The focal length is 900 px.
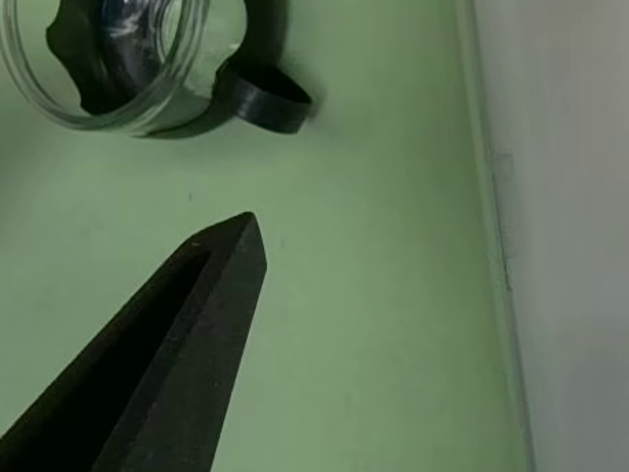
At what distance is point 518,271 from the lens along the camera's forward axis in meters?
0.261

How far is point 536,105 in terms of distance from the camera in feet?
0.848

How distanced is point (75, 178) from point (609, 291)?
20.4 centimetres

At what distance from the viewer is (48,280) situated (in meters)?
0.363

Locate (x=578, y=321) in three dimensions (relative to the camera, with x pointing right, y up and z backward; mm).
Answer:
(76, -25, -250)

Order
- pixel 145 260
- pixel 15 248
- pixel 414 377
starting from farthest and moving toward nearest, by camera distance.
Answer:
1. pixel 15 248
2. pixel 145 260
3. pixel 414 377

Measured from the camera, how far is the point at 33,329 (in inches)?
14.48

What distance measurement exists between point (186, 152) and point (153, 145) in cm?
1.4

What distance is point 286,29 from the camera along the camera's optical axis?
0.305m

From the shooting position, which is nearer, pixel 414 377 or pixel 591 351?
pixel 591 351

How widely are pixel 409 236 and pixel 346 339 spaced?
0.132ft

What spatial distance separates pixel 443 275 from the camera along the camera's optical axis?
273 mm

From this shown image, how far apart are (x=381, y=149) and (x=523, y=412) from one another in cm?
9.3

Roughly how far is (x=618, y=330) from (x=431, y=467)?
0.074 m

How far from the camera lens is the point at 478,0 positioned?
0.269m

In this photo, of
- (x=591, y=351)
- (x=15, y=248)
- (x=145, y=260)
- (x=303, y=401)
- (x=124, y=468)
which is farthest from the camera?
(x=15, y=248)

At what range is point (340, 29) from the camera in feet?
0.963

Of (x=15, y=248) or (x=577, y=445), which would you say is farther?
(x=15, y=248)

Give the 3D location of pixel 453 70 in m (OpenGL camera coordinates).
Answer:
(0.043, 0.050, -0.272)

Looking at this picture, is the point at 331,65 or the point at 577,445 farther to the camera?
the point at 331,65

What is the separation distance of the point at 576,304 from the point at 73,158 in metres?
0.197

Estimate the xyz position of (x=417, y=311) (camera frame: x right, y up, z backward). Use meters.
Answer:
(0.032, -0.024, -0.278)

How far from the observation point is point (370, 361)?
11.29 inches
